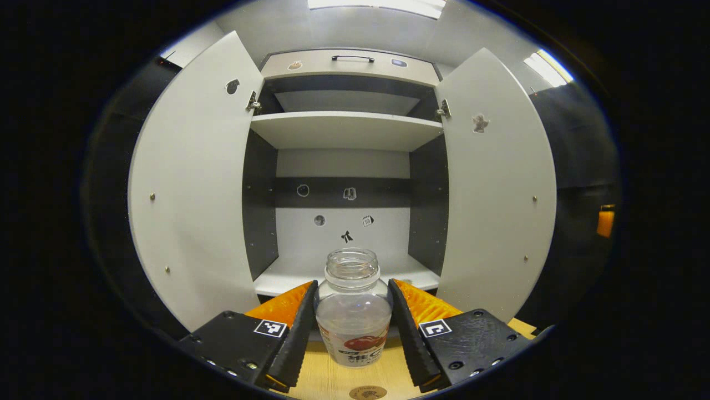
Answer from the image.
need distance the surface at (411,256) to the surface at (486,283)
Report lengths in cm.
About 36.3 cm.

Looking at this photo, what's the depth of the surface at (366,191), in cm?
About 58.6 cm.

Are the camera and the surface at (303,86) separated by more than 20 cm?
Yep.

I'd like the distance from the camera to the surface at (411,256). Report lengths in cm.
About 56.4 cm.

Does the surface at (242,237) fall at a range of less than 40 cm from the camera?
Yep.

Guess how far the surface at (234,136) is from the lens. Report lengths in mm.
About 255 mm.

